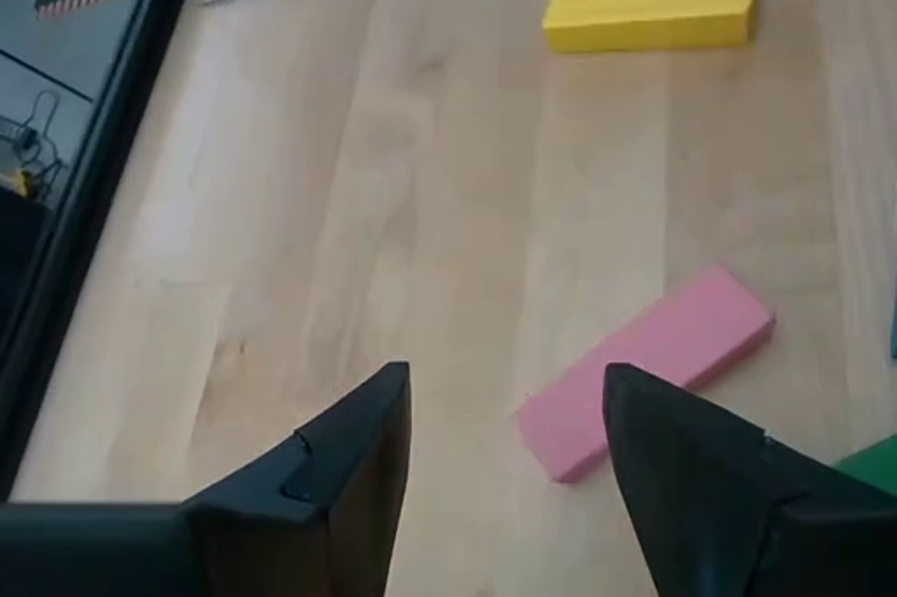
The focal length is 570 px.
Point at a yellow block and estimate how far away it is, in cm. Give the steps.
Position in the image: (610, 14)
Opposite edges: (545, 15), (750, 15)
Span in pixels = 750 - 545 = 205 px
Real span ≈ 7.2 cm
Depth = focal length * real span / span in pixels = 570 * 7.2 / 205 = 20.0 cm
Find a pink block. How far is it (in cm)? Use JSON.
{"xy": [703, 326], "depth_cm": 15.8}
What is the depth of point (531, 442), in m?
0.168
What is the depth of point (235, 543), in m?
0.042
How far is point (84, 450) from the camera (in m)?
0.262
